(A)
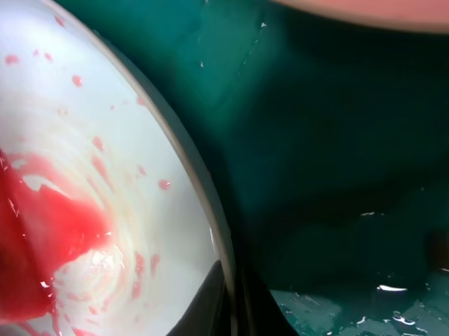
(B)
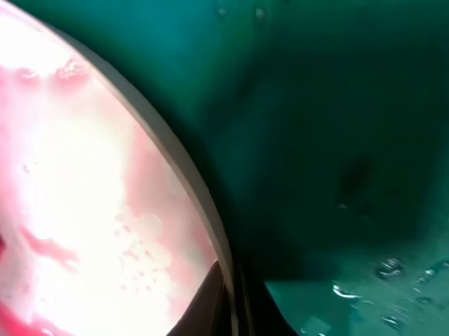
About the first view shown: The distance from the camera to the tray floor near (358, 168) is 8 cm.
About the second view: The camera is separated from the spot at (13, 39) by 10 cm.
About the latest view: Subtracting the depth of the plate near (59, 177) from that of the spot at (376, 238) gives -4 cm.
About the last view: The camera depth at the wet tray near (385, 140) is 7 cm.
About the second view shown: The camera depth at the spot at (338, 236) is 8 cm.
